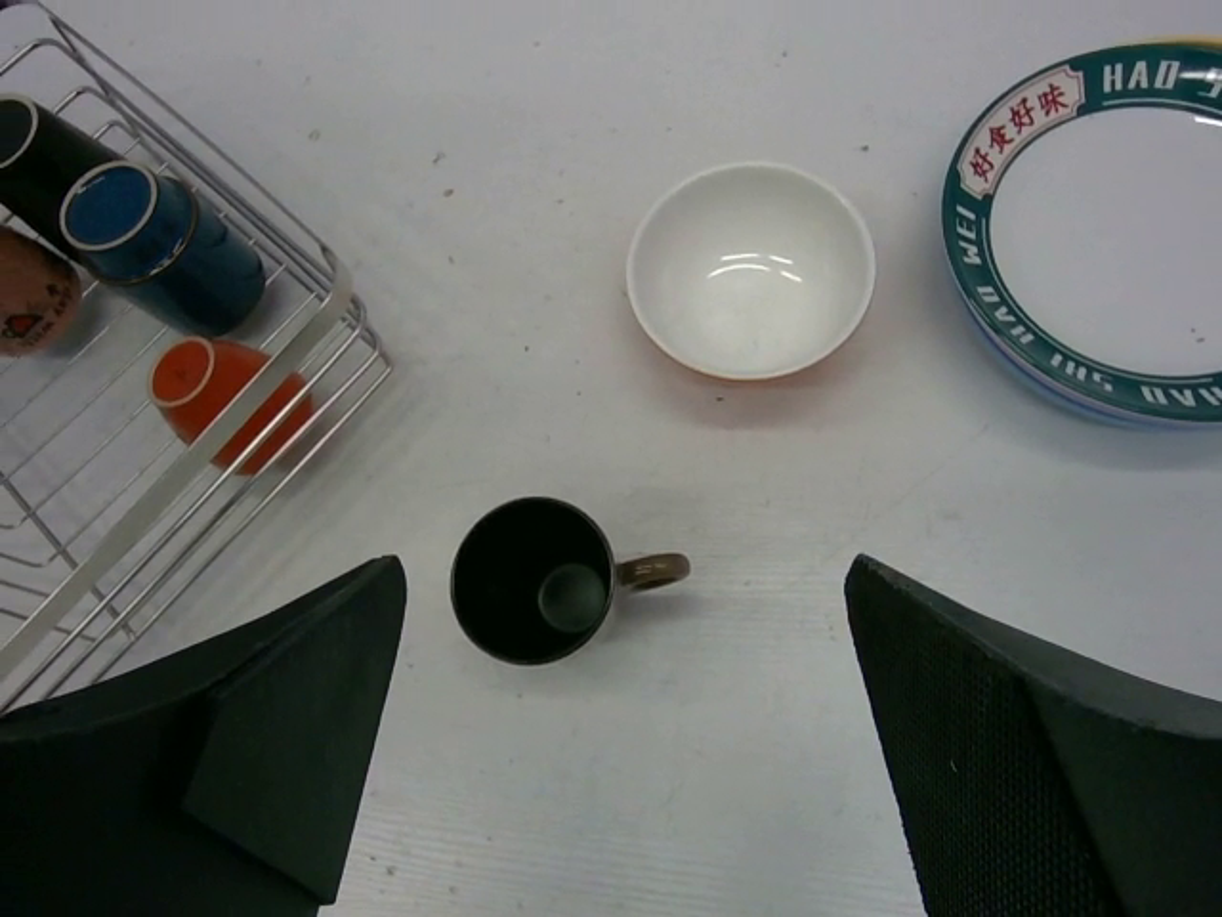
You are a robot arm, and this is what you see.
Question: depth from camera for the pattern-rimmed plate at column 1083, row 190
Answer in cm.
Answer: 37.3 cm

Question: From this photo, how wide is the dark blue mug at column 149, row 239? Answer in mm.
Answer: 59 mm

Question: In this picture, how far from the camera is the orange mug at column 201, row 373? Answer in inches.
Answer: 13.7 in

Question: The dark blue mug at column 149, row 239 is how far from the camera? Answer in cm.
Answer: 35.1 cm

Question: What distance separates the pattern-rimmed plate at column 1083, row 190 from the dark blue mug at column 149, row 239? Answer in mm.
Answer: 457 mm

